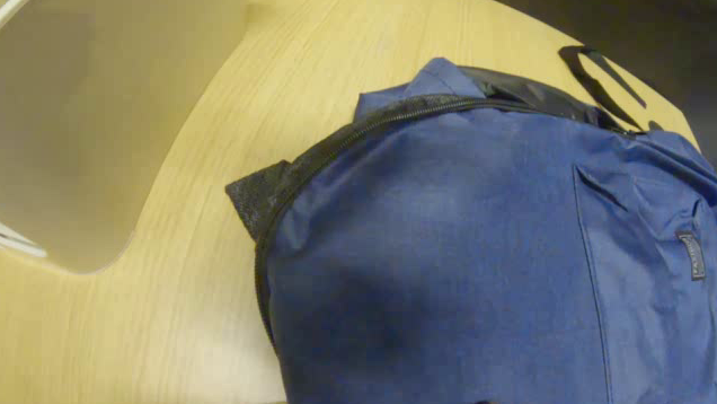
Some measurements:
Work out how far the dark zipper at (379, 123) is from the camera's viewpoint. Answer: 0.193 m.
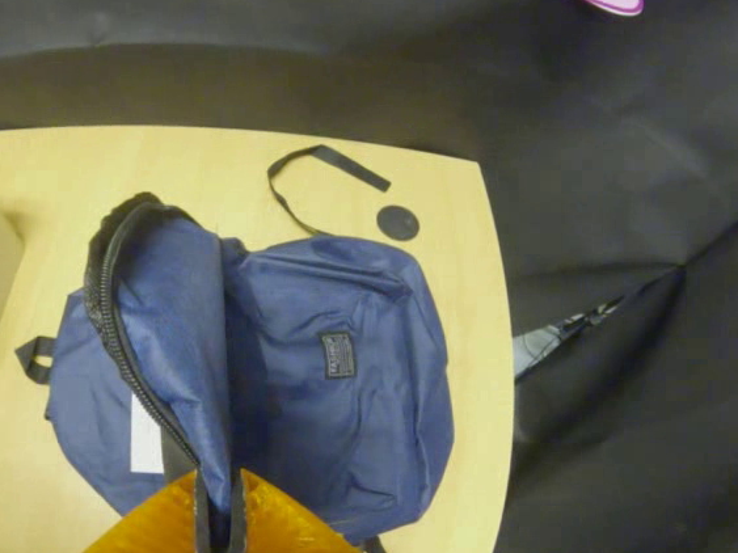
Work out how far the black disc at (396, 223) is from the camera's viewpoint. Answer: 0.546 m.
